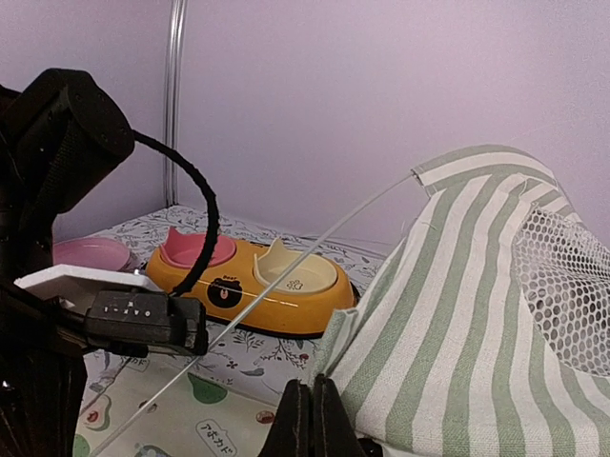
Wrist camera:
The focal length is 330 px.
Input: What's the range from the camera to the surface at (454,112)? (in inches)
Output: Its depth is about 21.5 inches.
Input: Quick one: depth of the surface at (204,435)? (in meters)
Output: Around 0.239 meters.
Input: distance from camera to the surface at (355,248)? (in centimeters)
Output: It's 69.2 centimeters away.
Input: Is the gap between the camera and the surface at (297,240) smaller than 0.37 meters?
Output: nope
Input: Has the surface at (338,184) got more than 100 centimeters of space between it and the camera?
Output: nope
